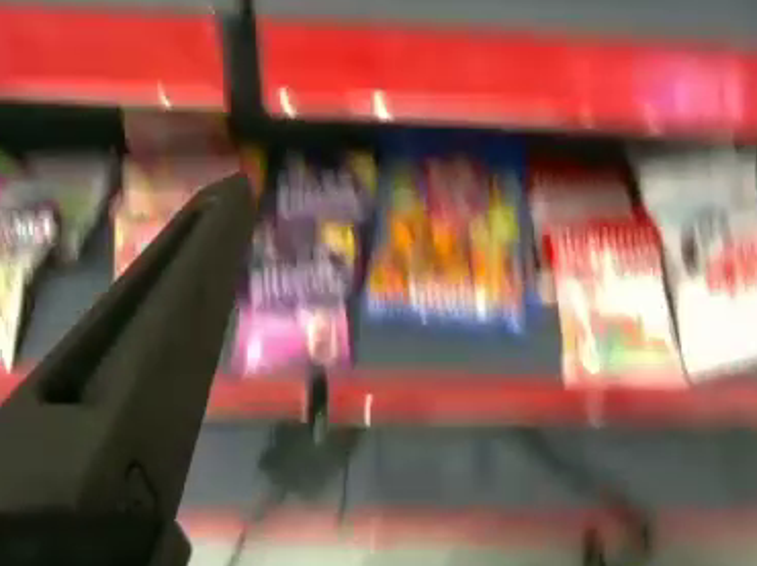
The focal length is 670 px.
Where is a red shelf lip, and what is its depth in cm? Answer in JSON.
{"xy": [93, 56], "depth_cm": 30.5}
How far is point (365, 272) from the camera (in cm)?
67.1
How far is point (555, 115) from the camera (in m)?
0.325
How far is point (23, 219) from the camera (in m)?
0.670
